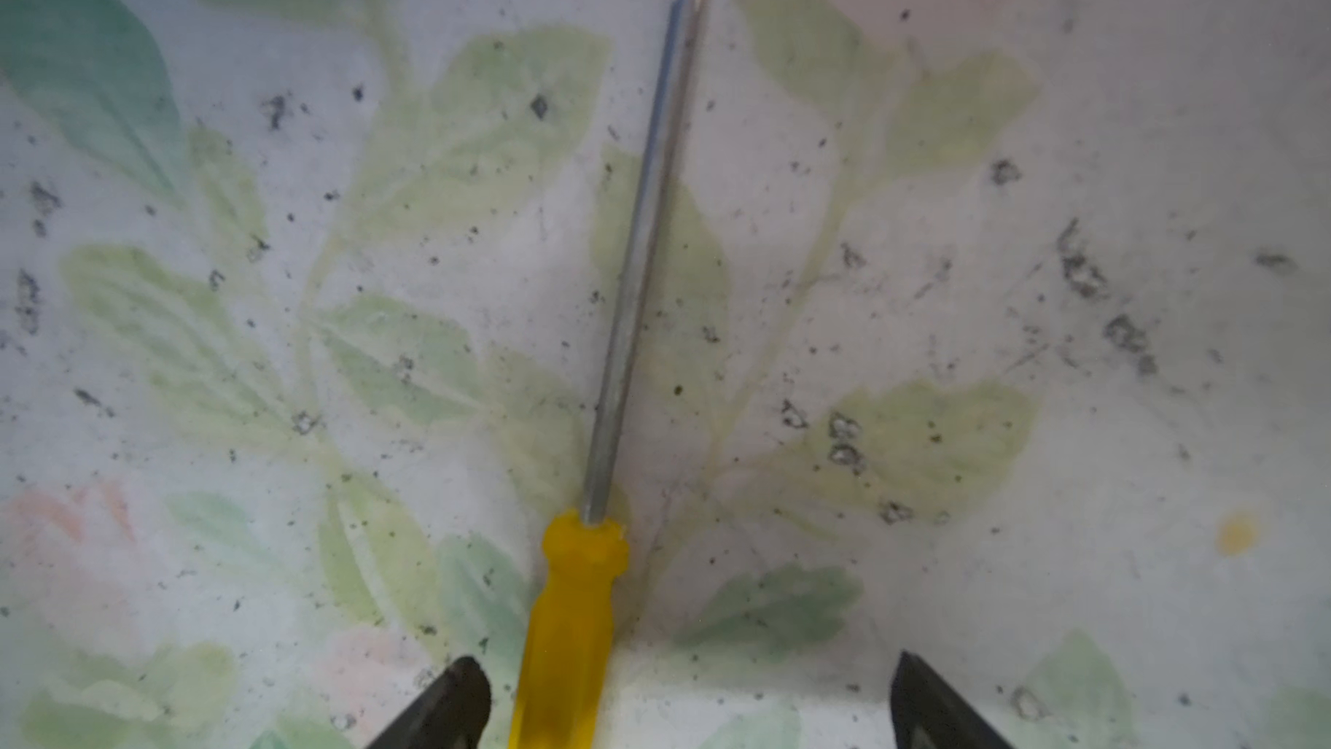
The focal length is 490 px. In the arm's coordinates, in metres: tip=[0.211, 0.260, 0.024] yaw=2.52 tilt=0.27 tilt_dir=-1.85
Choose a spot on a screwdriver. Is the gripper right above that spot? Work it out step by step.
Screwdriver: at (585, 540)
Where the gripper would land: (687, 627)
Offset right in the picture: about -0.019 m
Offset up in the picture: about 0.023 m
Picture right, in the arm's axes = (cos(yaw), sin(yaw)) = (cos(2.52), sin(2.52)) = (-0.813, 0.582)
Picture up, in the arm's axes = (-sin(yaw), cos(yaw)) = (-0.582, -0.813)
Move = offset right * picture right + offset up * picture up = -0.019 * (-0.813, 0.582) + 0.023 * (-0.582, -0.813) = (0.002, -0.030) m
Goal = tip + move = (0.211, 0.260) + (0.002, -0.030) = (0.213, 0.230) m
Length of the move = sqrt(0.002^2 + (-0.030)^2) = 0.030 m
Lined up (within 0.02 m)? 0.030 >= 0.02, so no
